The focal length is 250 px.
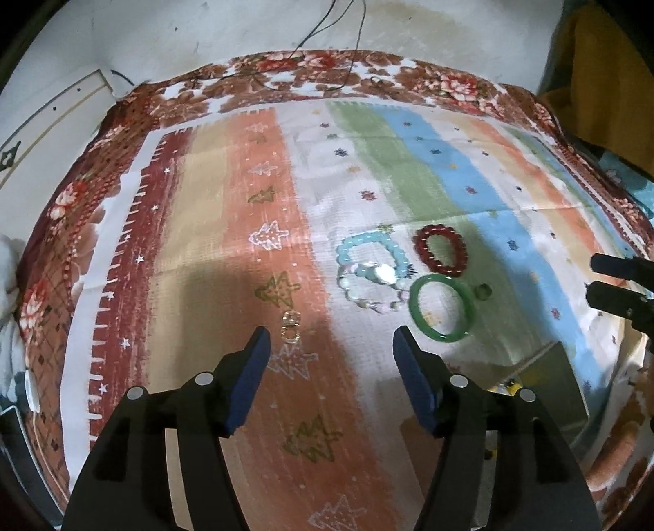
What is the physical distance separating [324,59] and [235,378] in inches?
38.35

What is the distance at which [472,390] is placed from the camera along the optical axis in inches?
2.68

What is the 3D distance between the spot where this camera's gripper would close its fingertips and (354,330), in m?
0.087

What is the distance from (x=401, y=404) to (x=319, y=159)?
337mm

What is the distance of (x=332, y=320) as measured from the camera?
218 mm

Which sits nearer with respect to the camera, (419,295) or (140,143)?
(419,295)

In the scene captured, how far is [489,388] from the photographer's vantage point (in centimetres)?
18.5

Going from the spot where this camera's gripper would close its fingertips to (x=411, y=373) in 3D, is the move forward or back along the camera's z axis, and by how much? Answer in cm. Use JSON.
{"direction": "back", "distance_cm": 4.2}

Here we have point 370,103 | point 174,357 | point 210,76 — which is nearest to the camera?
point 174,357

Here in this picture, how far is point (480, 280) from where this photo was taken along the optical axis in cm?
25.4

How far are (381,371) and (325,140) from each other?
0.371 metres

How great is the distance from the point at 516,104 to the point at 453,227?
1047 millimetres

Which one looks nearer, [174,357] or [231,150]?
[174,357]

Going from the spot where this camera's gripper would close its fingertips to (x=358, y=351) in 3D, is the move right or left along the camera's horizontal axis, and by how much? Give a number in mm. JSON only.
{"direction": "right", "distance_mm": 23}

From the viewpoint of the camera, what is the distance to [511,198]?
354 mm

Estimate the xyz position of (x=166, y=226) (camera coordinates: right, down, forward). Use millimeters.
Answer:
(-212, -56, 270)

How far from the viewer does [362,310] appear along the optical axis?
8.86 inches

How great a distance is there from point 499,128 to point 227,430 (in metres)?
0.925

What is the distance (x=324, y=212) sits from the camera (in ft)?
0.955

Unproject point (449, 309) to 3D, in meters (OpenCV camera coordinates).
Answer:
(0.120, 0.040, 0.232)

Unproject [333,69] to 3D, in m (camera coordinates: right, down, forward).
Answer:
(0.007, -0.664, 0.638)

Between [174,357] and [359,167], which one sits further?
[359,167]

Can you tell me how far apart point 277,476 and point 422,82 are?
3.390ft

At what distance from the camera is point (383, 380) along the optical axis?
188 mm

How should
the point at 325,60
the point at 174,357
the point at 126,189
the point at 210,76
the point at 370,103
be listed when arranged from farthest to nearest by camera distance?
the point at 325,60, the point at 210,76, the point at 370,103, the point at 126,189, the point at 174,357

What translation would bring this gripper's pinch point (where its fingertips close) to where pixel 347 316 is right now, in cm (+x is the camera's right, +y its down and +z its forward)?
(1.4, 0.7, 9.0)

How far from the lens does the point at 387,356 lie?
200mm
